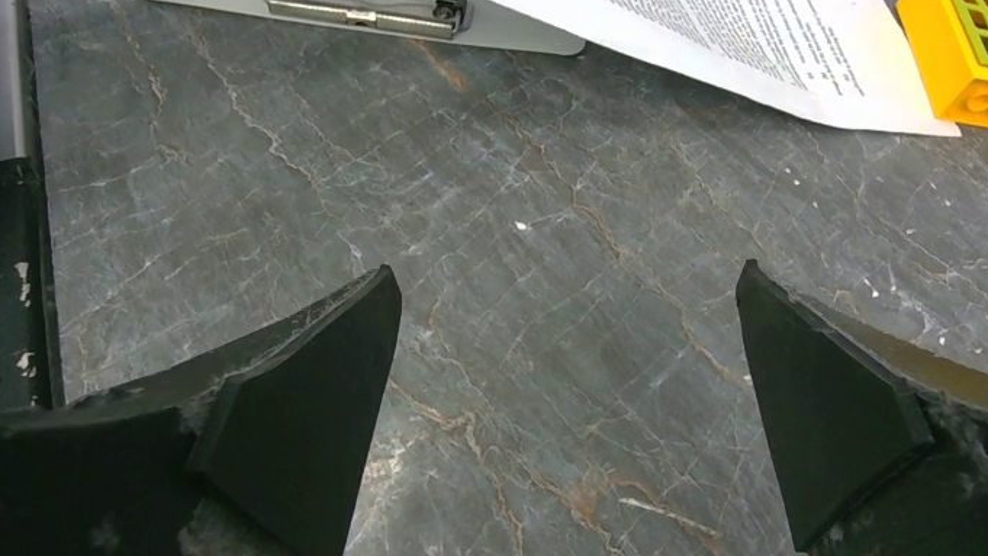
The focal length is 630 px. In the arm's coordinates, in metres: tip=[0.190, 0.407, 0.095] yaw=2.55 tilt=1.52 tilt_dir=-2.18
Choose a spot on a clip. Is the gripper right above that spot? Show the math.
Clip: at (331, 0)
Spot straight below the gripper: (528, 400)
Offset right in the image: about -0.106 m
Offset up in the image: about 0.194 m
Image right, in the arm's axes = (cos(yaw), sin(yaw)) = (cos(2.55), sin(2.55)) = (-0.830, 0.558)
Image up, in the arm's axes = (-sin(yaw), cos(yaw)) = (-0.558, -0.830)
Move = offset right * image right + offset up * image up = -0.106 * (-0.830, 0.558) + 0.194 * (-0.558, -0.830) = (-0.020, -0.220) m
Goal = tip + move = (0.190, 0.407) + (-0.020, -0.220) = (0.170, 0.187) m
Length of the move = sqrt((-0.020)^2 + (-0.220)^2) = 0.221 m
Lined up (within 0.02 m)? 0.221 >= 0.02, so no
